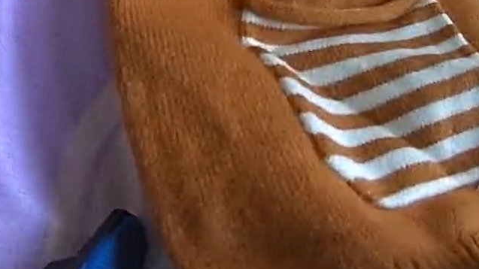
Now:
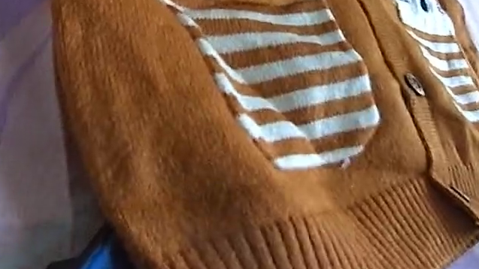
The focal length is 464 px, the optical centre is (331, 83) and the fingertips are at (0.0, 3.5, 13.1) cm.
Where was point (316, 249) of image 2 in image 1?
out of view
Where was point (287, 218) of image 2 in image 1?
[391, 263]
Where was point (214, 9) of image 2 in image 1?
[310, 40]
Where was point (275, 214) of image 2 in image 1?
[375, 261]
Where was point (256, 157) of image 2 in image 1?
[349, 200]
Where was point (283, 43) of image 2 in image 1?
[392, 61]
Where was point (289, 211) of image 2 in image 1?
[393, 256]
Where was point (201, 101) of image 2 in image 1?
[281, 145]
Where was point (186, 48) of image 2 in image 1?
[266, 90]
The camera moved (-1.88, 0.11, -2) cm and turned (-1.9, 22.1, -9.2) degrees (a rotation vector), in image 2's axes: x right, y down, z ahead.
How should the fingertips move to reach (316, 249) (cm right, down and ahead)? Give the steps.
In image 1: out of view, so can't triangulate
Depth ≈ 11.8 cm
Right of the camera ≈ -0.4 cm
Down from the camera ≈ 4.4 cm
Offset = (right, down, depth) - fingertips = (-0.4, 4.4, 11.8) - (0.0, 3.5, 13.1) = (-0.4, 0.9, -1.3) cm
Between the fingers? yes
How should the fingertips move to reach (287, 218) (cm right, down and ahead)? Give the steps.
In image 1: (391, 263)
Lens distortion: noticeable, but triangulation still works here
Without the rotation = (391, 263) rotated by (1.9, -22.1, 9.2) degrees = (180, 244)
Disparity in x = 180 - 287 = -107 px
Pixels from centre = 180 - 331 = -151 px
Depth = (focal length · move right - pixels from centre · move ahead) / disparity = (464 · (-1.88) - (-151) · (-2)) / (-107) = (-872.32 - 302) / (-107) = -1174.32 / (-107) = 11.0 cm
Right of the camera = (x - centre x) · depth / focal length = (287 - 331) · 11.0 / 464 = -1.0 cm
Down from the camera = (y - centre y) · depth / focal length = (218 - 83) · 11.0 / 464 = 3.2 cm
Offset = (right, down, depth) - fingertips = (-1.0, 3.2, 11.0) - (0.0, 3.5, 13.1) = (-1.0, -0.3, -2.1) cm
Between the fingers? yes
